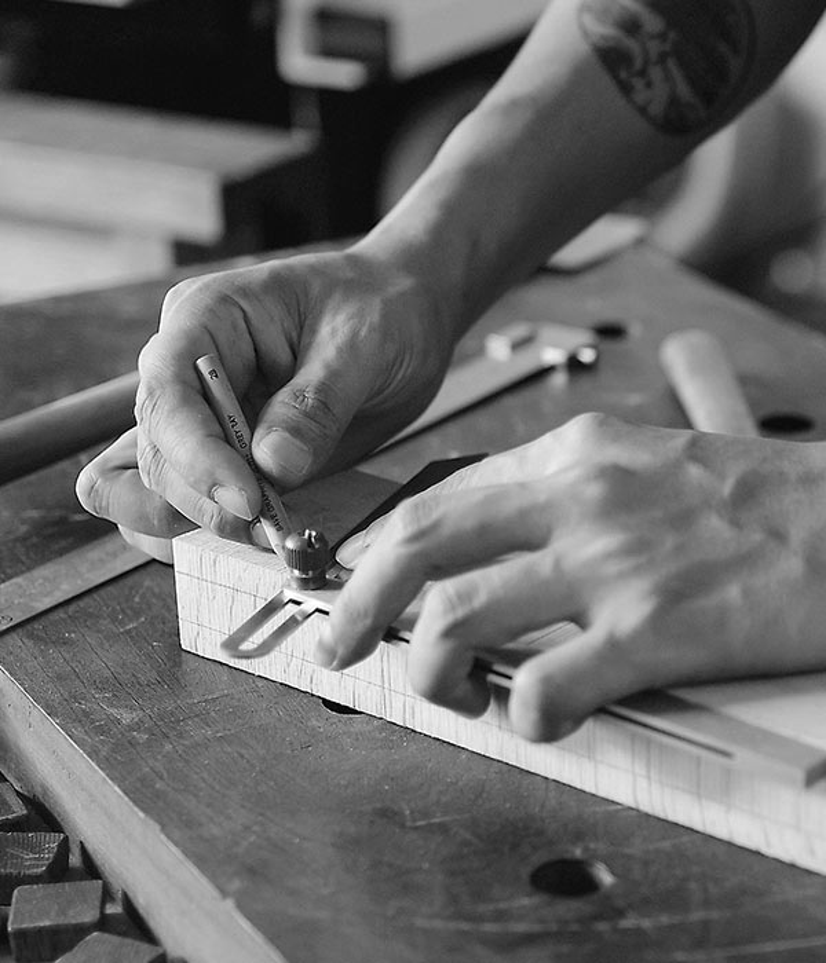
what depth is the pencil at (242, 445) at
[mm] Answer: Depth: 792 millimetres.
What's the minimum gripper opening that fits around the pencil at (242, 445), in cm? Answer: Approximately 0.7 centimetres.
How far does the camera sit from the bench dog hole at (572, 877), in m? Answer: It's about 0.680 metres away.
